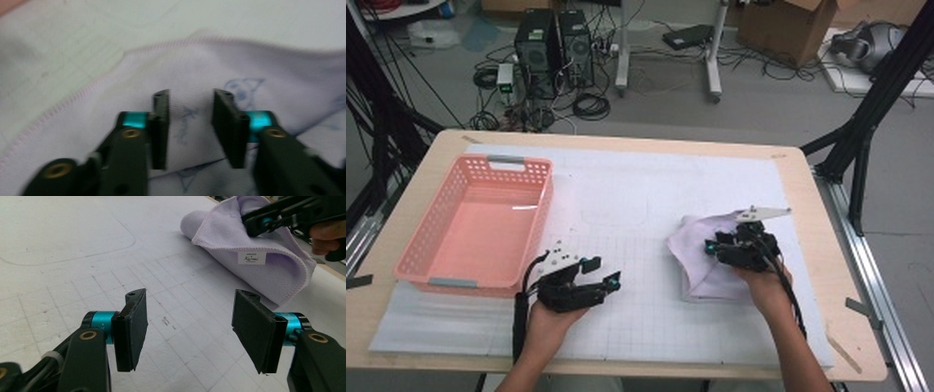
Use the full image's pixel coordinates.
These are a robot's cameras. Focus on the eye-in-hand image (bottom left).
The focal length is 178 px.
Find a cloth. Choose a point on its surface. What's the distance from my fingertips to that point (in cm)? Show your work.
Where the fingertips would meet: pixel (188, 305), depth ≈ 11.4 cm
Cloth: pixel (262, 257), depth ≈ 20.8 cm
Ahead = object depth - fingertip depth = 20.8 - 11.4 = 9.4 cm
Right of the fingertips ≈ 9.6 cm
Down from the fingertips ≈ -5.0 cm
Straight-line distance = √(ahead² + right² + down²) = √(9.4² + 9.6² + (-5.0)²) = 14.3 cm
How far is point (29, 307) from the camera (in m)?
0.135
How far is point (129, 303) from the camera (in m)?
0.083
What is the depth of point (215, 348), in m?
0.155
